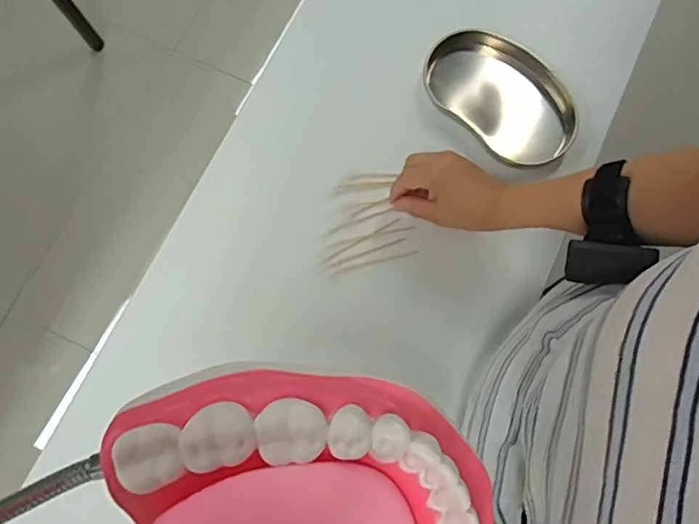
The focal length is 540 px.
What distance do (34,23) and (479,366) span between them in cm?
173.8

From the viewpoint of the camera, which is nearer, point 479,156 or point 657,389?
point 657,389

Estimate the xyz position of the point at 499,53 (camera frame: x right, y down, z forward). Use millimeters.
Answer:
(179, -249, 639)

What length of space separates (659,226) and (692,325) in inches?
8.47

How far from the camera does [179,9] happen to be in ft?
7.900

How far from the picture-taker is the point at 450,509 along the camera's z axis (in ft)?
0.690

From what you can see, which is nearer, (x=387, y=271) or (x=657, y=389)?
(x=657, y=389)

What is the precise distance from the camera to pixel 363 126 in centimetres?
64.5

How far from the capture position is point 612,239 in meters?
0.439

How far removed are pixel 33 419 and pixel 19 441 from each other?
0.072 m

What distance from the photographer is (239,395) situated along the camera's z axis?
0.746 feet

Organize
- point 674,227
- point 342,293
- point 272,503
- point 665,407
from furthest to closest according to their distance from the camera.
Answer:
point 342,293
point 674,227
point 665,407
point 272,503

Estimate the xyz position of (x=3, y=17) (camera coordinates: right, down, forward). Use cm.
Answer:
(-99.7, -70.9, 161.7)

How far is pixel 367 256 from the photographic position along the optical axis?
59.2 cm

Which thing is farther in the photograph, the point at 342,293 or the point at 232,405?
the point at 342,293

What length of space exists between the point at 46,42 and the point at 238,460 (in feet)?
6.176

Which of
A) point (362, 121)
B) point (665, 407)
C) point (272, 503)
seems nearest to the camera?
point (272, 503)

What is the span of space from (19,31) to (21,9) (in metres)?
0.067

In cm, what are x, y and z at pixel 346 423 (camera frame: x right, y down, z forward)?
(-0.1, 6.2, 21.0)

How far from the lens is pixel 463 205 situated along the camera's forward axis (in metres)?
0.527

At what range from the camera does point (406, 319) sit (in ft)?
1.872

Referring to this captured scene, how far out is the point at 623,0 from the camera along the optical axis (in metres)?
0.670

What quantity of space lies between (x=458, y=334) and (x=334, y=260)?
0.155m
